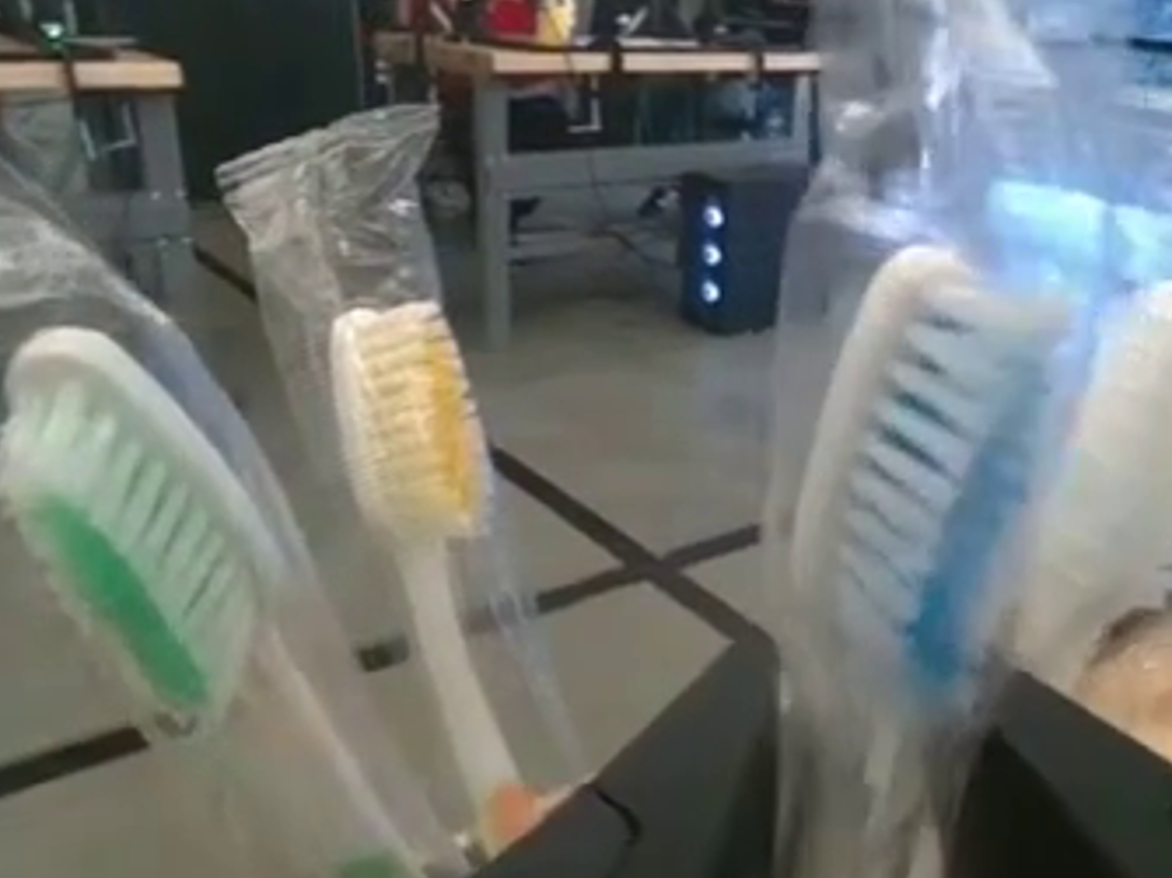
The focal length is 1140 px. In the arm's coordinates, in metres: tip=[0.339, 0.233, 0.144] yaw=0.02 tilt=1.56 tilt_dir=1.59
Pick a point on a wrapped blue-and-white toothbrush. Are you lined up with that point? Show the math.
Wrapped blue-and-white toothbrush: pixel (911, 480)
Where the gripper would land if lowered vertically: below the image
Offset right in the image ≈ 0.000 m
Offset up in the image ≈ -0.012 m (measured in the arm's xy plane; from this camera angle, the point appears above the landing spot)
Image right, in the arm's axes = (cos(yaw), sin(yaw)) = (cos(0.02), sin(0.02)) = (1.000, 0.020)
Image up, in the arm's axes = (-sin(yaw), cos(yaw)) = (-0.020, 1.000)
Move = offset right × image right + offset up × image up = 0.000 × (1.000, 0.020) + (-0.012) × (-0.020, 1.000) = (0.000, -0.012) m
Goal = tip + move = (0.339, 0.233) + (0.000, -0.012) = (0.339, 0.221) m
Distance to move = √(0.000² + (-0.012)²) = 0.012 m
Lined up (within 0.02 m)? 0.012 < 0.02, so yes
